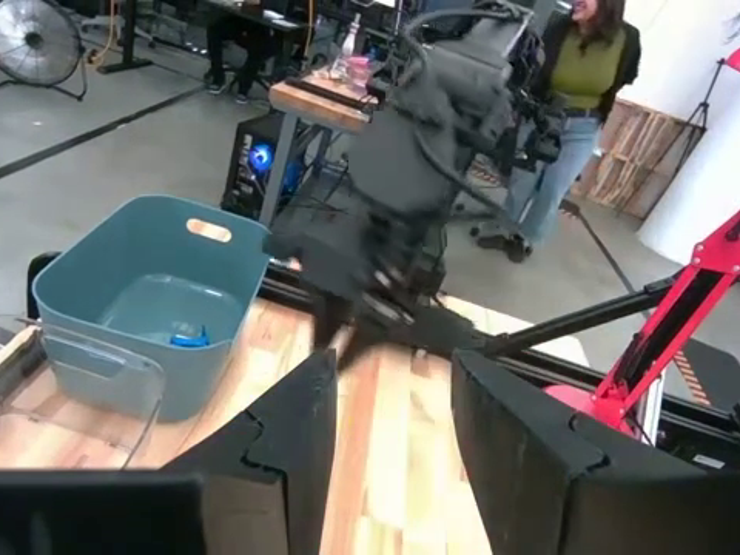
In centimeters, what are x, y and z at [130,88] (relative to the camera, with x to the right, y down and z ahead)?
(-183.0, -144.1, 372.9)

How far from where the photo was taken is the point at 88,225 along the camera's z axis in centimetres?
214.4

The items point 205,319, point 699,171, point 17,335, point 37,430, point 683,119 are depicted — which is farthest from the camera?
point 683,119

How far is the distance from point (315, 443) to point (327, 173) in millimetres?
2951

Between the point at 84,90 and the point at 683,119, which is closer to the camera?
the point at 84,90

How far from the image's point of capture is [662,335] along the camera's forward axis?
600 millimetres

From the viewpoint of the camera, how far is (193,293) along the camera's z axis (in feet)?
2.193

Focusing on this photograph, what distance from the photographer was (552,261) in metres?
3.502

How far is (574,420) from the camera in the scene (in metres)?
0.073

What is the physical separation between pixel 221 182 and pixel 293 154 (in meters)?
0.929

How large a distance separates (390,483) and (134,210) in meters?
0.439

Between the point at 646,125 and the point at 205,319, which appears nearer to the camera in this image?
the point at 205,319

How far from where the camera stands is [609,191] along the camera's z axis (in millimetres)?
5010

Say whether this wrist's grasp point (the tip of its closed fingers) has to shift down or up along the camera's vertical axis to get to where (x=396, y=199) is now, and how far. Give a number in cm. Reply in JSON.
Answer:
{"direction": "up", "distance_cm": 6.8}

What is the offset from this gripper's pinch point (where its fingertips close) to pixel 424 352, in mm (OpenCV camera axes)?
(73, 89, 624)

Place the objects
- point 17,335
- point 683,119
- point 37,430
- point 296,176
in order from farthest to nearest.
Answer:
point 683,119, point 296,176, point 17,335, point 37,430

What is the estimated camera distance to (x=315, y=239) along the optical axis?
345mm

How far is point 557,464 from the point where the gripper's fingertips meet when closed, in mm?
50

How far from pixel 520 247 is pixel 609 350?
1.129 m

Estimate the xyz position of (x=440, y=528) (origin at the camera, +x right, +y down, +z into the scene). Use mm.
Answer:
(70, 251, 498)

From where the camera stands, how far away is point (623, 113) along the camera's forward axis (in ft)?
15.374

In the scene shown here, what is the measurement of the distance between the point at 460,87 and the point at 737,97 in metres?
4.528

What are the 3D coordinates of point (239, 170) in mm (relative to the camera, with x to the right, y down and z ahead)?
(-645, -529, 2444)

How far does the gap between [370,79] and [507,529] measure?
1.811m

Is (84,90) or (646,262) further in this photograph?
(646,262)

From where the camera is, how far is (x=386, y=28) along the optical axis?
7.362 feet

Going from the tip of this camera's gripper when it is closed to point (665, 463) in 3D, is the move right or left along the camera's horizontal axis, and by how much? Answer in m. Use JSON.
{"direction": "right", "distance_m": 0.030}
